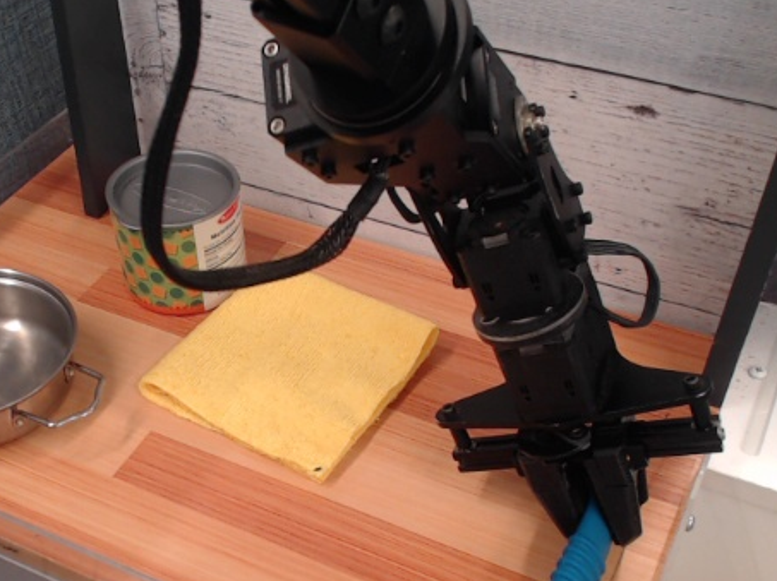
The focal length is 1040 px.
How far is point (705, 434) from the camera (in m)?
0.373
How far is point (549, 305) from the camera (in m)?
0.355
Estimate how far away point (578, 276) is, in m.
0.377
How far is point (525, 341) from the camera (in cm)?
35.6
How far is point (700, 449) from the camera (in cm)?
37.8
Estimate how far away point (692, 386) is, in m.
0.368
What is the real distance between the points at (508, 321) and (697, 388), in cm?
7.1
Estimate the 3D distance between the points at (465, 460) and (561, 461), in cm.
3.9
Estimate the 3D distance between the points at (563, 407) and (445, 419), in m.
0.051
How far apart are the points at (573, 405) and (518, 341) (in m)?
0.038
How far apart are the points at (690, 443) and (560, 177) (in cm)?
11.0
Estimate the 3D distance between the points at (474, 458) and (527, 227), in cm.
11.3
